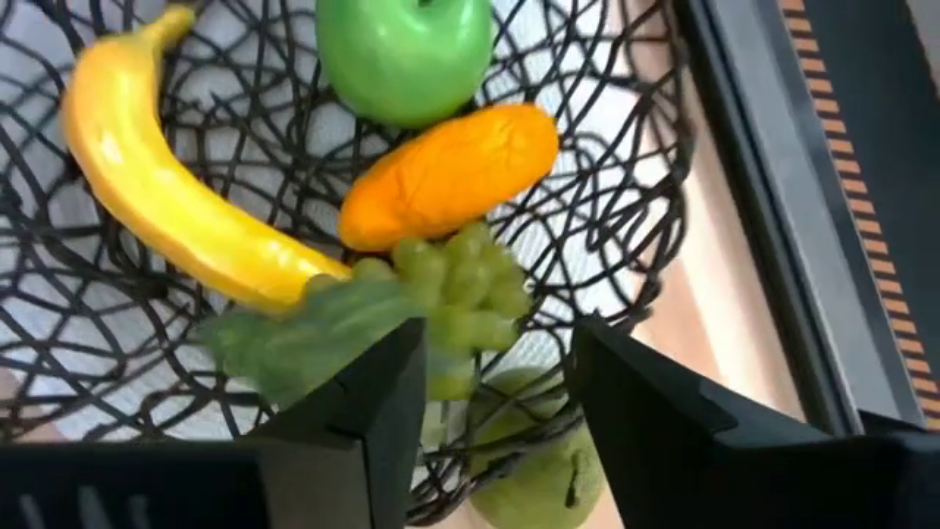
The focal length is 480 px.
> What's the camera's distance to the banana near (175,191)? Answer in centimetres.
20 centimetres.
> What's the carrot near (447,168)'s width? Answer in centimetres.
4 centimetres.
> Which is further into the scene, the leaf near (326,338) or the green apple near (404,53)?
The green apple.
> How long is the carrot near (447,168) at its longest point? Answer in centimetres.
11 centimetres.
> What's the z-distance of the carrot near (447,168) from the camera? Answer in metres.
0.21 metres.
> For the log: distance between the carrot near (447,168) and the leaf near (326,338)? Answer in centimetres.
9 centimetres.
